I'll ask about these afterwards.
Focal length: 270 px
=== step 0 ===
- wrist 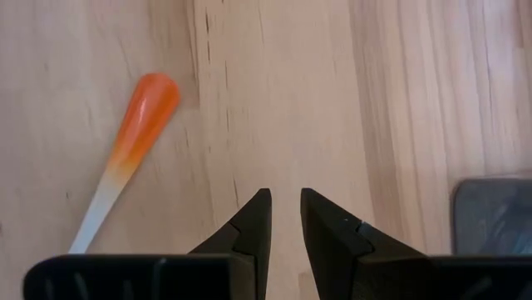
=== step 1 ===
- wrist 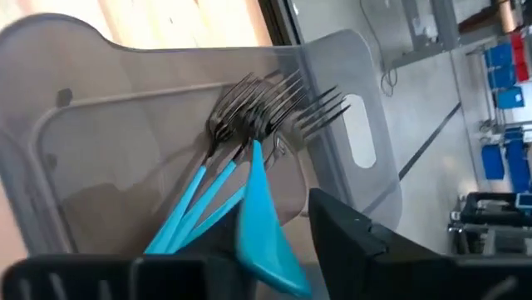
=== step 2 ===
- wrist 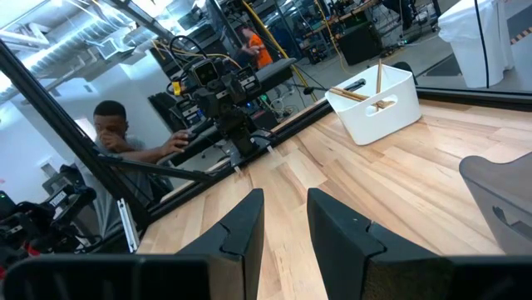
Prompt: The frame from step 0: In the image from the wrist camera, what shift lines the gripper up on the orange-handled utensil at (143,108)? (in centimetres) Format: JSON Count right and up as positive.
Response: {"right_cm": -6.8, "up_cm": 3.0}

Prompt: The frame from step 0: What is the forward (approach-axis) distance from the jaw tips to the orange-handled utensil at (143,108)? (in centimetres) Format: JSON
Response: {"answer_cm": 3.1}

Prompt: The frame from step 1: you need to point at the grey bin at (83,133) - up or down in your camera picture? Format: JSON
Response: {"answer": "up"}

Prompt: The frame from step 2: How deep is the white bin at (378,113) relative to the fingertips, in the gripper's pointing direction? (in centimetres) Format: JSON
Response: {"answer_cm": 36.1}

